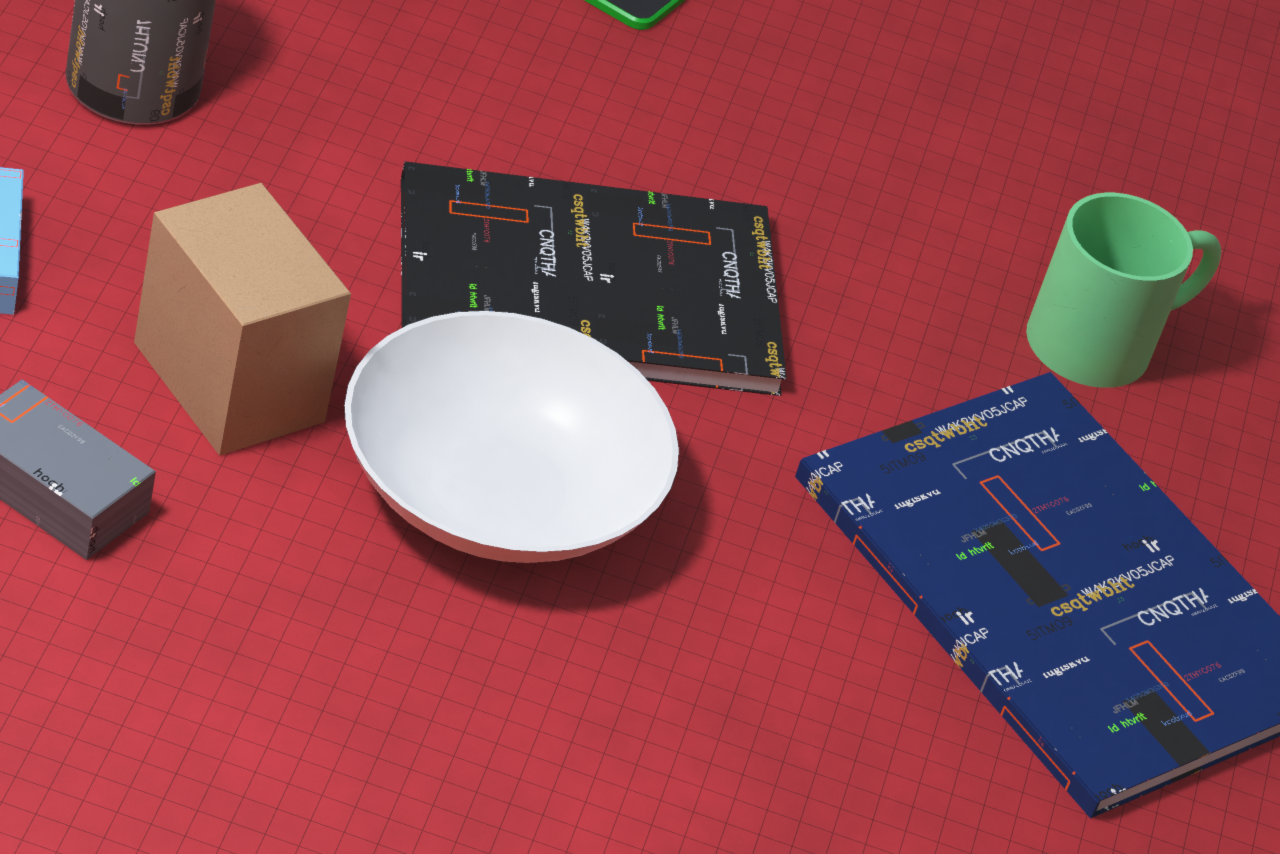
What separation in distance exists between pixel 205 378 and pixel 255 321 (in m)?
0.060

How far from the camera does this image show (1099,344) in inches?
79.98

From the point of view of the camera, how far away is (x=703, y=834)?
176.8 cm

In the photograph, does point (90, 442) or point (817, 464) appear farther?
point (817, 464)

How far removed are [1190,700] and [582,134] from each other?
0.491 metres

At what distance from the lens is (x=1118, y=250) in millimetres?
2072

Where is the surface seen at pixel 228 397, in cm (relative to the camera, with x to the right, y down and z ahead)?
(-20.2, -1.4, 185.3)

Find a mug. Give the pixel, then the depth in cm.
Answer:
(1115, 288), 200.4 cm

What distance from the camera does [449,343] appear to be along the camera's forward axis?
75.82 inches

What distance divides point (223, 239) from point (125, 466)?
12.6cm

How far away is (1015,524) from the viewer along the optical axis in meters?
1.942

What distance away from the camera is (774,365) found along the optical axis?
1992mm

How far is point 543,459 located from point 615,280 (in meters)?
0.139

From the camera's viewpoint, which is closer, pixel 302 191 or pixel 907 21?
pixel 302 191

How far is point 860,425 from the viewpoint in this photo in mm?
1992

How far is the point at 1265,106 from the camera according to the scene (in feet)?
7.440

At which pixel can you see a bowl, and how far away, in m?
[510, 435], 1.927 m

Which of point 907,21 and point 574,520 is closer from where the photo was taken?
point 574,520

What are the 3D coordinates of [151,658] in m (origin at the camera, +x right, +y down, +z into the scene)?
(-0.229, 0.109, 1.776)
